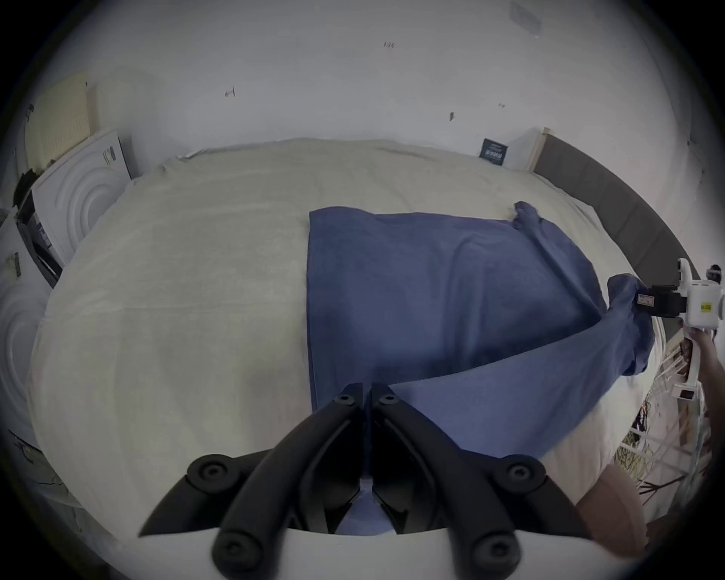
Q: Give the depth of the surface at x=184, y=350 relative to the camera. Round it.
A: 17 centimeters
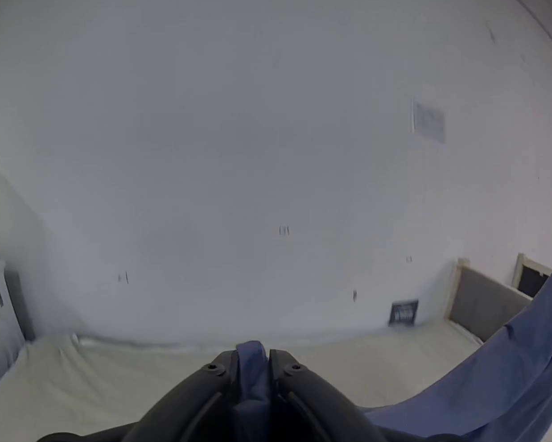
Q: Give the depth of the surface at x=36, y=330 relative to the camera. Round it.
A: 81 centimeters
